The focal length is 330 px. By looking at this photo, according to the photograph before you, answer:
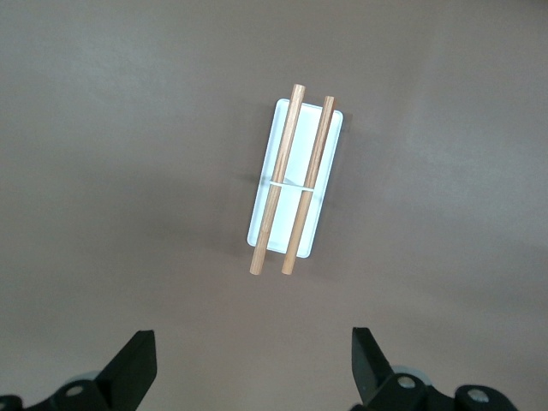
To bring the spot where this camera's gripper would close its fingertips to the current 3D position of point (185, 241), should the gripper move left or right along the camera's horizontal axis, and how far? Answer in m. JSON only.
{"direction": "left", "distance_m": 0.144}

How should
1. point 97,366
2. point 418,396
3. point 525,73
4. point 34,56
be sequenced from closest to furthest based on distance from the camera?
point 418,396 < point 525,73 < point 34,56 < point 97,366

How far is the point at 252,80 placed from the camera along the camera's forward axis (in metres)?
0.52

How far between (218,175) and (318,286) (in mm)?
247

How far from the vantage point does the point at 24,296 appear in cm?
59.2

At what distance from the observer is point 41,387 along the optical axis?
61.4 cm

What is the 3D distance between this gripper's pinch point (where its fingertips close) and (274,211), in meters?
0.26

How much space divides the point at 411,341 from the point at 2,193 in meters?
0.75

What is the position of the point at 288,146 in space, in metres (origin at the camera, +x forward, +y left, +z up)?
(0.403, -0.014, 0.075)

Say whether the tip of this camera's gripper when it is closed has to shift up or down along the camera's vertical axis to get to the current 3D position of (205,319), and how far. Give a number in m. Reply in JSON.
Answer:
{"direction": "down", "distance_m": 0.130}

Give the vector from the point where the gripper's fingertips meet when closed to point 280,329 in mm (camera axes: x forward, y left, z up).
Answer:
(405, -17, -144)

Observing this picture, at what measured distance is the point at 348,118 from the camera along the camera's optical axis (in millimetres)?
518

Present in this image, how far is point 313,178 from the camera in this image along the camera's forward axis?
1.435 ft

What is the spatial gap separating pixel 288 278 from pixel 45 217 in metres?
0.43

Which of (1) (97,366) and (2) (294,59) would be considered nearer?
(2) (294,59)

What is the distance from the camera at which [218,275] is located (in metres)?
0.56

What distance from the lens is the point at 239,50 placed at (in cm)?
51.6

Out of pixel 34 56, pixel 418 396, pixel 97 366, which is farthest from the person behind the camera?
pixel 97 366

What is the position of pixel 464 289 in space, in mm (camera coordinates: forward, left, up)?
(540, -308, -132)

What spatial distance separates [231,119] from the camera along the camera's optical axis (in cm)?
53.0

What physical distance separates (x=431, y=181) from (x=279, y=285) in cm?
29.8

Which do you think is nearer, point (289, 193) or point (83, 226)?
point (289, 193)

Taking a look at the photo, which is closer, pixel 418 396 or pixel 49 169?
pixel 418 396

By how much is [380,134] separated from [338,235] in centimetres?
17.3

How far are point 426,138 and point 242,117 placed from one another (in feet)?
0.95

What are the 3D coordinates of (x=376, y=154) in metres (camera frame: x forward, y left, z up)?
(0.523, -0.157, 0.086)

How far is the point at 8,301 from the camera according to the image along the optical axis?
595 mm
